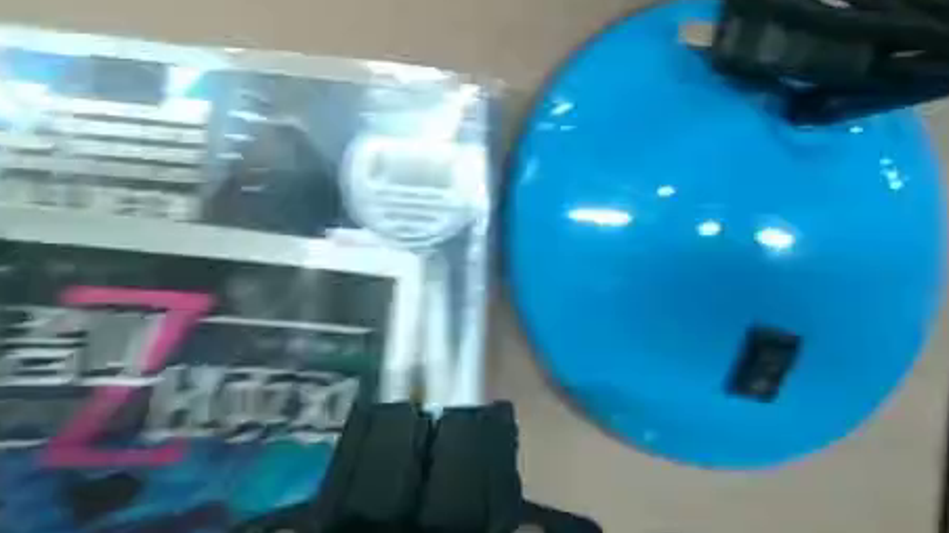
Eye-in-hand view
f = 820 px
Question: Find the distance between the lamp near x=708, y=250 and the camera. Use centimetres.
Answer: Depth: 23 cm.

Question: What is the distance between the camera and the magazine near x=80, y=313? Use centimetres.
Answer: Maybe 18 cm.

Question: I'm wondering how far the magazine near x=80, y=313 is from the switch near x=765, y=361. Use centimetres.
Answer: 17 cm or so.

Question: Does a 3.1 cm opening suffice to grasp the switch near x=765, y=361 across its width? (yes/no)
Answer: Yes.

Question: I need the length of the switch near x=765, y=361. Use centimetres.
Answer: 2 cm, roughly.

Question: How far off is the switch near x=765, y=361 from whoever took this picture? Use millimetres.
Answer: The depth is 208 mm.

